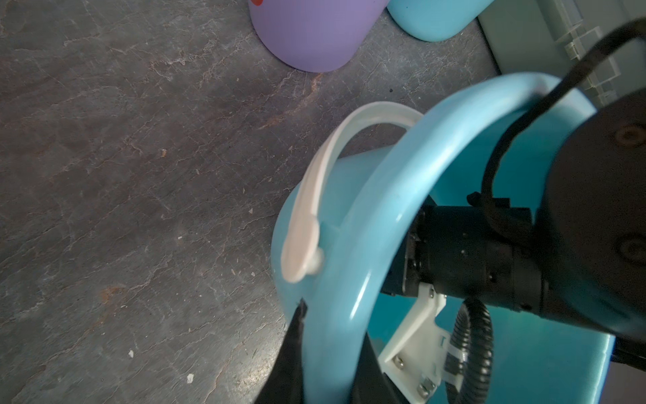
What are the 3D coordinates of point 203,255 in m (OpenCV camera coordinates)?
(-0.134, 0.060, 0.247)

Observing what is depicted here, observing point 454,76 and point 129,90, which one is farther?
point 454,76

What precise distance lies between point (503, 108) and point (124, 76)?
0.35 m

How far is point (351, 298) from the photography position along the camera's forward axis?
2.37 inches

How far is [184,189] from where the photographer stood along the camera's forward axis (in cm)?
25.2

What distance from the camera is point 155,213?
241mm

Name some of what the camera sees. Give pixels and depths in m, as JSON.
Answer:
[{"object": "blue bucket", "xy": [384, 189], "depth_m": 0.064}]

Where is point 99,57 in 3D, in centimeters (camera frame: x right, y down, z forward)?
(-25.0, -14.4, 24.8)

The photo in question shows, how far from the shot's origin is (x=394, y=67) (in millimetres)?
362

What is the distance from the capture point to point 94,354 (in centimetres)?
21.0

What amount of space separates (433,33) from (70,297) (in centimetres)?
55.4

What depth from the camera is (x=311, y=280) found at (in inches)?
3.04

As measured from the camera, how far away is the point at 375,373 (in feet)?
0.22

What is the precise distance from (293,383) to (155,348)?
0.24 metres

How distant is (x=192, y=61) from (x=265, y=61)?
8.8cm

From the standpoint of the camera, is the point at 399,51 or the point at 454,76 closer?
the point at 399,51

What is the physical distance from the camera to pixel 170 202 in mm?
246

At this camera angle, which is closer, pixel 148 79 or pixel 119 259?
pixel 119 259
